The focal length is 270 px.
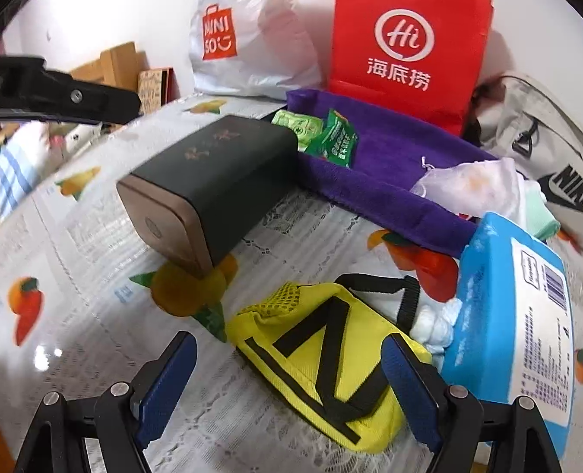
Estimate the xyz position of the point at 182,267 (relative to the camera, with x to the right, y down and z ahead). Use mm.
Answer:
(-77, 21, 176)

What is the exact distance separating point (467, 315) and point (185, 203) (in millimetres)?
174

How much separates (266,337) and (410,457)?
0.109m

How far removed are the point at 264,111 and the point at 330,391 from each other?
0.386 m

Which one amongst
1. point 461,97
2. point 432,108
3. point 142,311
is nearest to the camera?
point 142,311

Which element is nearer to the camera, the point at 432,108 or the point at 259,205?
the point at 259,205

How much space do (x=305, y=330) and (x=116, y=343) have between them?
121 millimetres

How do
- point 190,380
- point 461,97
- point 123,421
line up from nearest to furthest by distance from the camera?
point 123,421, point 190,380, point 461,97

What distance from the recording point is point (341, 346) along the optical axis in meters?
0.130

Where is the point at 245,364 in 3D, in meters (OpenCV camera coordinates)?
(-0.026, 0.071, 0.135)

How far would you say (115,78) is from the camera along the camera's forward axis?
61.9 centimetres

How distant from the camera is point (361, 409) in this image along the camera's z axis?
0.333ft

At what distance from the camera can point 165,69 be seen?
63.9cm

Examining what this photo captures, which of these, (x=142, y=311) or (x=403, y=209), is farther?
(x=403, y=209)

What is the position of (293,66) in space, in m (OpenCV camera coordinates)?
(0.004, -0.278, 0.367)

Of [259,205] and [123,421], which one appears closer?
[123,421]

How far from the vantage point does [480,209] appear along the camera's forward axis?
0.621ft

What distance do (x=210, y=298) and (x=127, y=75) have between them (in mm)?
919

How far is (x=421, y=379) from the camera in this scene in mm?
71

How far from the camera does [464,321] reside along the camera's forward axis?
0.129 metres

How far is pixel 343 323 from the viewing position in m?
0.139

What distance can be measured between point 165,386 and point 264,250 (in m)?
0.131

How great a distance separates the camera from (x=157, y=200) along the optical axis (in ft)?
0.449
